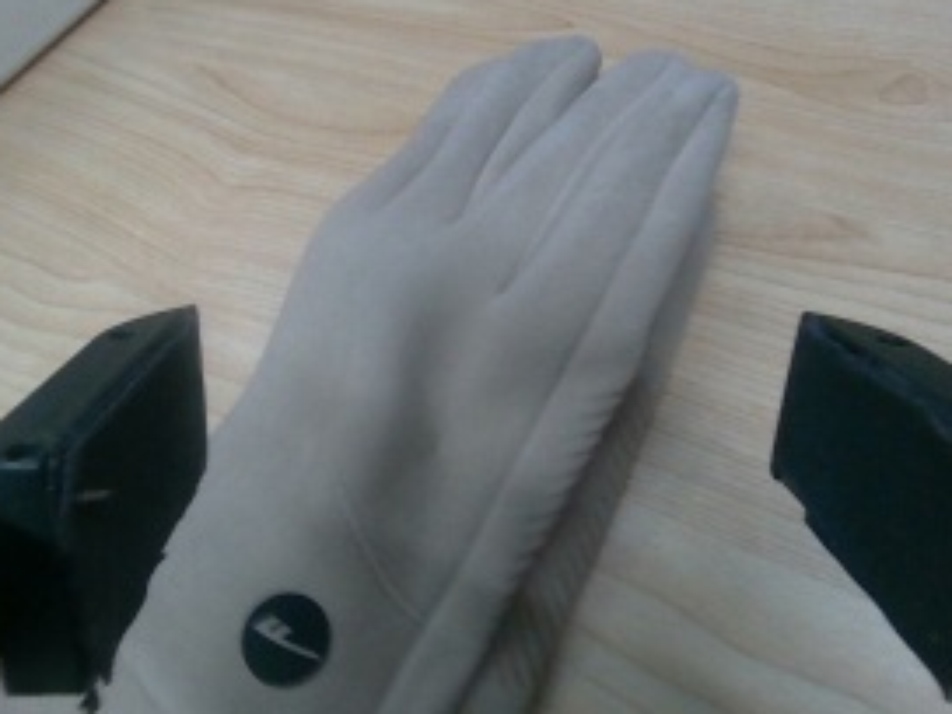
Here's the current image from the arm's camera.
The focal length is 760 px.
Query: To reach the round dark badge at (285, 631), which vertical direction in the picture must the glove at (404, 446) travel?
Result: down
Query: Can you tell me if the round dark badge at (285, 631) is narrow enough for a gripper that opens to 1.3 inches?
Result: Yes
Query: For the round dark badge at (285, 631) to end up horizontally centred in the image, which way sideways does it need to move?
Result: right
